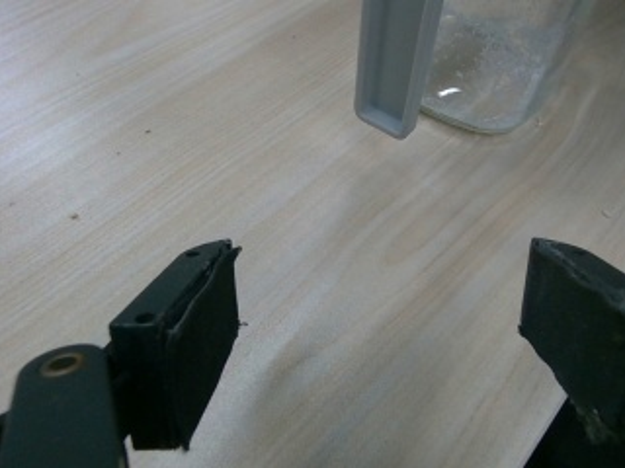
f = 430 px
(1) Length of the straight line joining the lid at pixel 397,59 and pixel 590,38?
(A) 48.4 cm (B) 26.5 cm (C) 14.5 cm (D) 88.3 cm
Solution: C
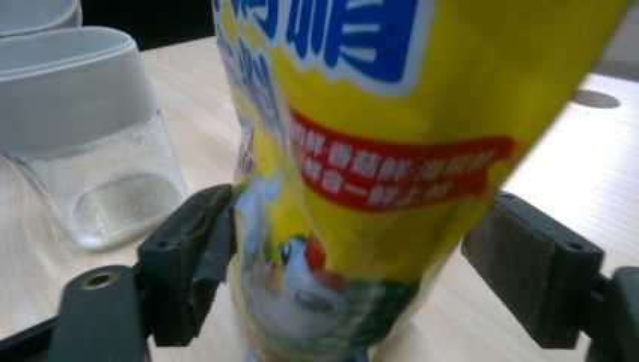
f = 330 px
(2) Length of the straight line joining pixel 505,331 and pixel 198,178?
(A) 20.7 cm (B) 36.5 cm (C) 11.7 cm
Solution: A
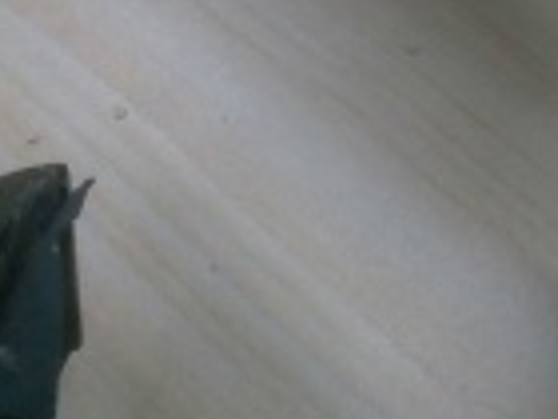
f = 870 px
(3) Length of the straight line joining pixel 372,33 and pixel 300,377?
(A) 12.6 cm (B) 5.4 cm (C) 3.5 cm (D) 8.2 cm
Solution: B
